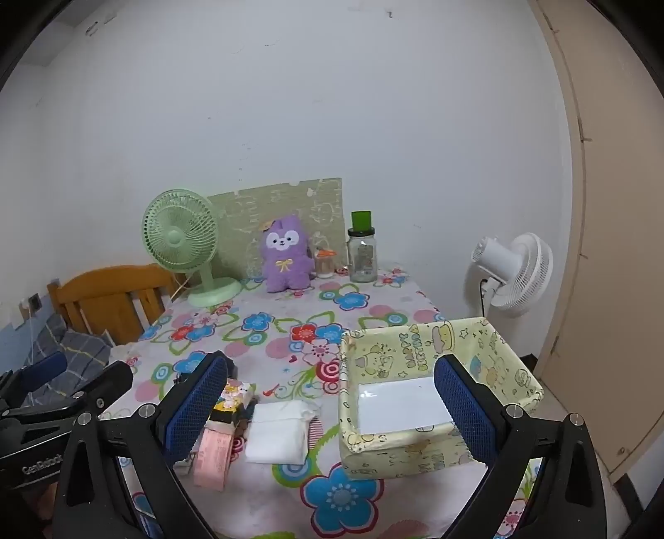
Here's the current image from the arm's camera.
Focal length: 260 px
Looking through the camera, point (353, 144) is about 69.0 centimeters away.
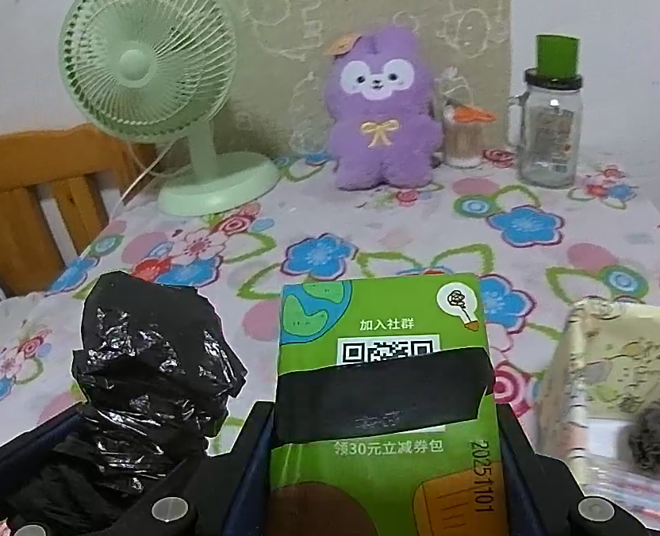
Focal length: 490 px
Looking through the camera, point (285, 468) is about 10.0 centimeters away.
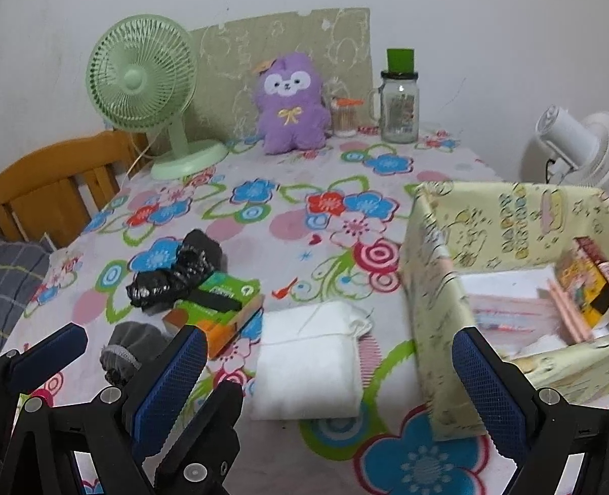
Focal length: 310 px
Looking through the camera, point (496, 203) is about 21.1 centimeters away.
